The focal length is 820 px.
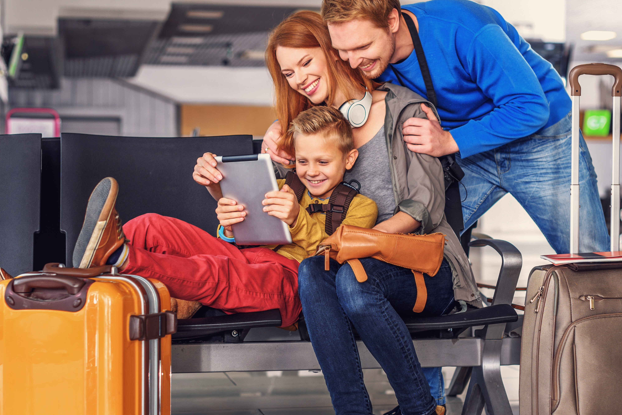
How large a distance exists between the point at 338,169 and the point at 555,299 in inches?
24.1

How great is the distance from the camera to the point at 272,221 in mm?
2029

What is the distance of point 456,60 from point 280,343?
0.88m

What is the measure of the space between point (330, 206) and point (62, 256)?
98cm

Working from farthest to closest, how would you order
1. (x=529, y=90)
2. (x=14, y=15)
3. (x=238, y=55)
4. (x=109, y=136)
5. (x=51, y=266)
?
(x=238, y=55)
(x=14, y=15)
(x=109, y=136)
(x=529, y=90)
(x=51, y=266)

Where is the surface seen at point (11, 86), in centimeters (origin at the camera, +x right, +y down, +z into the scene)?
(-647, -262, 1809)

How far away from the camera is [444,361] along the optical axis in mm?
2022

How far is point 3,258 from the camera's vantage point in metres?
2.39

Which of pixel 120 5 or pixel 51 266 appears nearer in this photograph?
pixel 51 266

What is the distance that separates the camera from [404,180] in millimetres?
2049

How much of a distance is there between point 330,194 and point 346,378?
48cm

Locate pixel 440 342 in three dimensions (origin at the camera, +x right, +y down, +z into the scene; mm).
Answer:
(324, 337, 2024)

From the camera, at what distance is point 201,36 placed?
1419cm

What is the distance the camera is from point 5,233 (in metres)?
2.40

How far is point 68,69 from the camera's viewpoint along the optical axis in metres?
17.4

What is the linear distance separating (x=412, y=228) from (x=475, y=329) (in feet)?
1.26

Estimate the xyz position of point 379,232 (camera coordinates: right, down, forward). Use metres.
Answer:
(0.16, 0.06, 1.85)

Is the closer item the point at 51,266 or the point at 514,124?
the point at 51,266

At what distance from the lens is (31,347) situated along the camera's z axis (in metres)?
1.67

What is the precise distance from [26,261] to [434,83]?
1268 millimetres

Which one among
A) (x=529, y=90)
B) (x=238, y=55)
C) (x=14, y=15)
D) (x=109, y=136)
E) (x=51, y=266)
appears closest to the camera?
(x=51, y=266)

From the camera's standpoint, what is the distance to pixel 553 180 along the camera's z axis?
229cm

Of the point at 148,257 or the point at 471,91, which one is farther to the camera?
the point at 471,91
